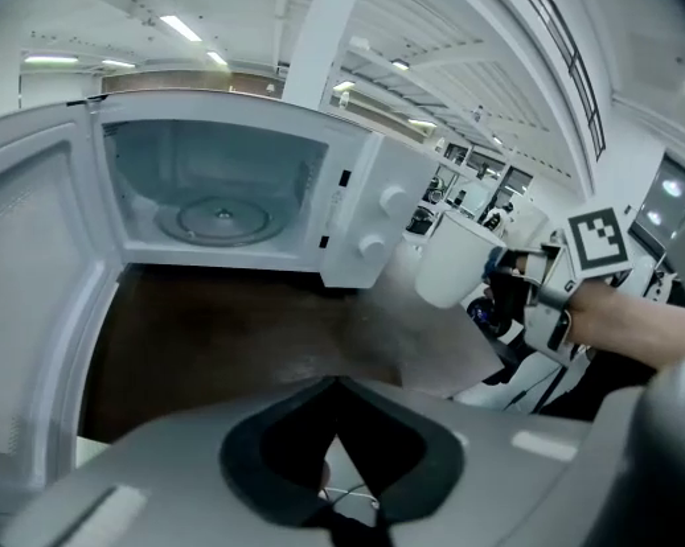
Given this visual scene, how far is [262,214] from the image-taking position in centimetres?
37.4

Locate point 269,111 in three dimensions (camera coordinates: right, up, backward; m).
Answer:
(-0.073, 0.167, -0.168)

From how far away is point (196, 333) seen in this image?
0.650ft

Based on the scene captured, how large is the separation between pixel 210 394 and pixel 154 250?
0.709 feet

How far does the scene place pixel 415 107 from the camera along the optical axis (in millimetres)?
1604

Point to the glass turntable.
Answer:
(220, 221)

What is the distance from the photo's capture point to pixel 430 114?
1.64 m

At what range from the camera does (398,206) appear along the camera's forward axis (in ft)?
0.81

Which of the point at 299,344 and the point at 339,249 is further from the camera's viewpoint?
the point at 339,249

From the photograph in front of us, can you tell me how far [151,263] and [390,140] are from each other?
36.1cm

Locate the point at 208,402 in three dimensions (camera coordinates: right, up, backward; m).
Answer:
(-0.132, -0.126, -0.151)

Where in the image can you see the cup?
(451,263)

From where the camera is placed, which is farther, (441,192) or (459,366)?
(441,192)

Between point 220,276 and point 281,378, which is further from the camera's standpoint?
point 220,276

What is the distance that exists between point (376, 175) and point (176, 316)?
30.0cm

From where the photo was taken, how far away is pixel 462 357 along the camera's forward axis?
321 mm

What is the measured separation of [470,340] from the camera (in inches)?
14.44

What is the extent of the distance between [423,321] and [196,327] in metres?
0.37

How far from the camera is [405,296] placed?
40.5cm
